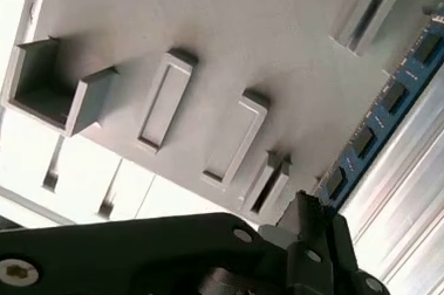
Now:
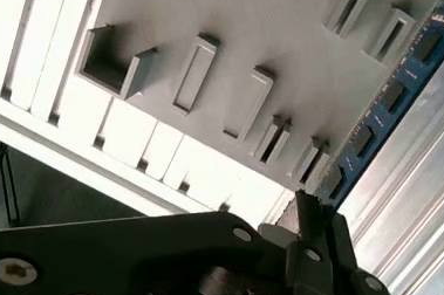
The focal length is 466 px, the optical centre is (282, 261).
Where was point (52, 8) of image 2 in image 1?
out of view
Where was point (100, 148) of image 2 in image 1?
[51, 188]
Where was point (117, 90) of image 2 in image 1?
[61, 124]
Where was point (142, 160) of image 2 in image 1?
[105, 203]
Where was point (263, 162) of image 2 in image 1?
[255, 211]
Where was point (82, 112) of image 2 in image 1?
[27, 147]
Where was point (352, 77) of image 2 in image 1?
[369, 104]
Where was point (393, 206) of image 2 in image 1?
[417, 260]
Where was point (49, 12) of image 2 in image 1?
out of view
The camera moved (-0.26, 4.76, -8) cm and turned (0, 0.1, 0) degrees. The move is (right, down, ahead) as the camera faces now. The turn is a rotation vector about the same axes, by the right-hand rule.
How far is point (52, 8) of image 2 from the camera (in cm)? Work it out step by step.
Match in image 1: out of view, so can't triangulate
Depth ~ 34.1 cm
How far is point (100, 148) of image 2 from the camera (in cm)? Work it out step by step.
Match in image 1: (51, 188)
Lens distortion: small
Corrected for the turn = (51, 188) rotated by (0, -0.1, 0) degrees = (50, 188)
Disparity in x = 50 - 100 = -50 px
Pixels from centre = 50 - 282 = -232 px
Depth = (focal length * move right - pixels from centre * move ahead) / disparity = (466 * (-0.26) - (-232) * (-8)) / (-50) = (-121.16 - 1856) / (-50) = -1977.16 / (-50) = 39.5 cm
